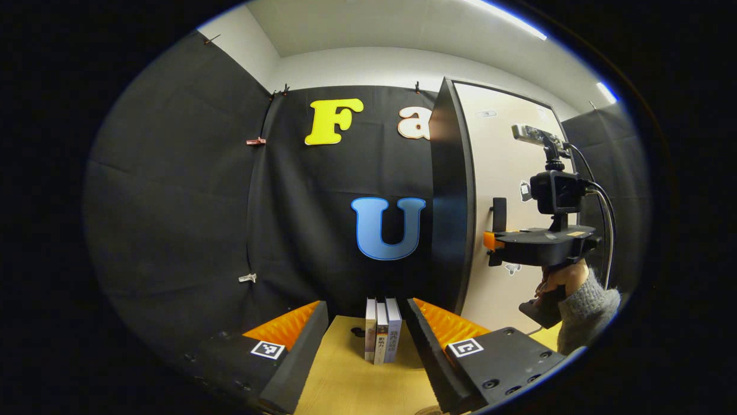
<question>Please determine whether the tall cabinet at pixel [451, 197] is closer to the camera than the handle at pixel [499, 213]. (yes/no)</question>
<answer>no</answer>
<question>which is deeper the surface at [384, 295] or the surface at [476, 296]</question>
<answer>surface at [384, 295]</answer>
<question>Along the viewing direction, how far away is the surface at [316, 215]? Use cm. Leave out the unit.</question>
<answer>82.4</answer>
<question>How far away from the viewer does the surface at [349, 318] sit? Use cm. Leave out the unit.</question>
<answer>77.2</answer>
